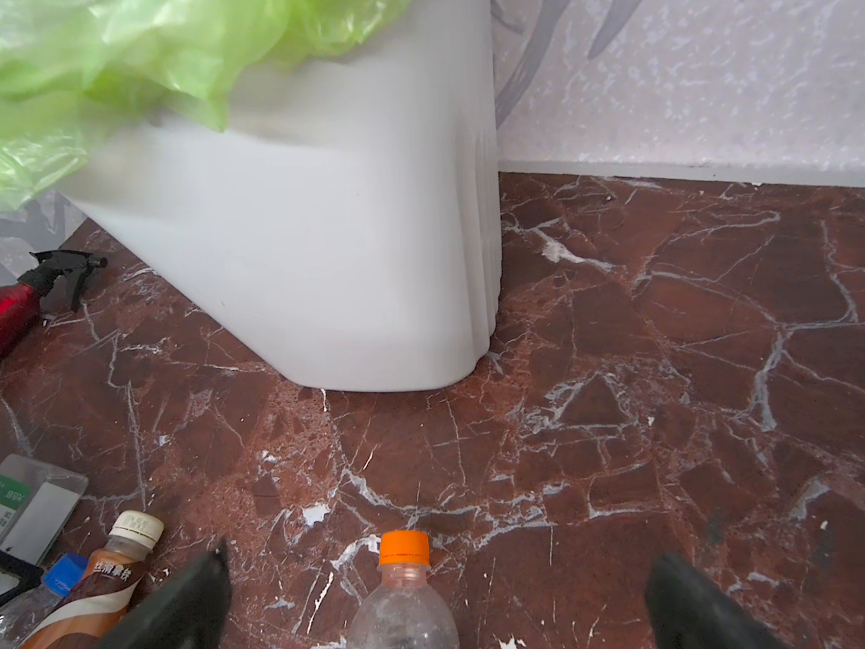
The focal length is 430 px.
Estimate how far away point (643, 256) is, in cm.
37.5
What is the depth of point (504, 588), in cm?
26.9
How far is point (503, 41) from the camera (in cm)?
41.6
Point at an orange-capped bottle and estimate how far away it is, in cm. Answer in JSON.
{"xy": [402, 635], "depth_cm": 22.1}
